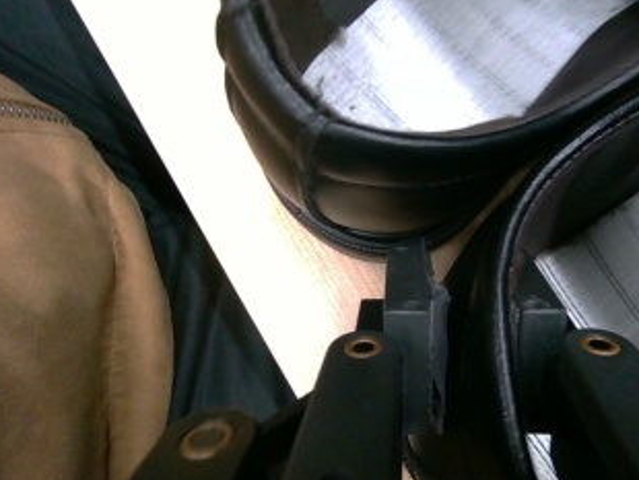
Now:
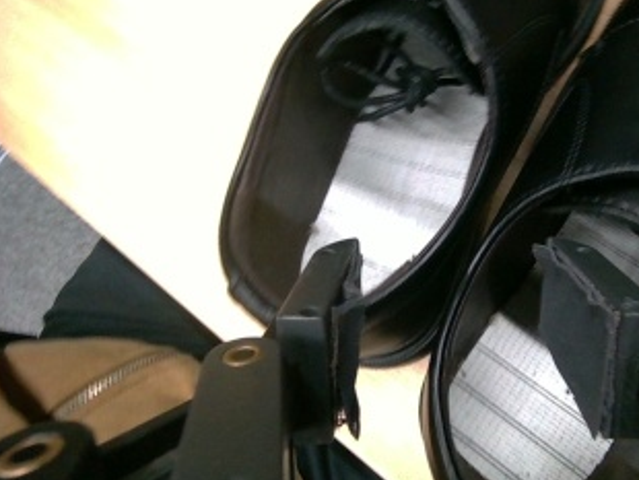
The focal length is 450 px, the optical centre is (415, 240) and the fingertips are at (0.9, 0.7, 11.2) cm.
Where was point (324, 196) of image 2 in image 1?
[372, 1]
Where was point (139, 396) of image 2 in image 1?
out of view
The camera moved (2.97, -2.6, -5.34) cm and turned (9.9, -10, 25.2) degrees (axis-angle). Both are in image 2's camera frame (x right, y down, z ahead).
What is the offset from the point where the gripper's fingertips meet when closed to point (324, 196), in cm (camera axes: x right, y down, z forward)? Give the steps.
In image 1: (372, 1)
Lens distortion: small
With the camera's turn undone = (372, 1) rotated by (-9.9, 10, -25.2) degrees = (375, 115)
Shift in y = 115 - 196 = -81 px
Pixels from centre = 115 - 240 = -125 px
Depth = (focal length * move down - pixels from centre * move ahead) / shift = (450 * (-2.6) - (-125) * (-5.34)) / (-81) = (-1170 - 667.5) / (-81) = -1837.5 / (-81) = 22.7 cm
Right of the camera = (x - centre x) * depth / focal length = (324 - 415) * 22.7 / 450 = -4.6 cm
Down from the camera = (y - centre y) * depth / focal length = (196 - 240) * 22.7 / 450 = -2.2 cm
From the fingertips = (right, down, depth) - fingertips = (-4.6, -2.2, 22.7) - (0.9, 0.7, 11.2) = (-5.5, -2.9, 11.5) cm
Would the fingertips close on that exact spot? no
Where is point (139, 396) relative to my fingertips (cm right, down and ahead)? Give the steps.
In image 1: out of view, so can't triangulate
Estimated depth: about 26.5 cm
Right of the camera: about -16.5 cm
Down from the camera: about 9.3 cm
From the fingertips = (right, down, depth) - fingertips = (-16.5, 9.3, 26.5) - (0.9, 0.7, 11.2) = (-17.4, 8.6, 15.3) cm
Would the fingertips close on that exact spot? no
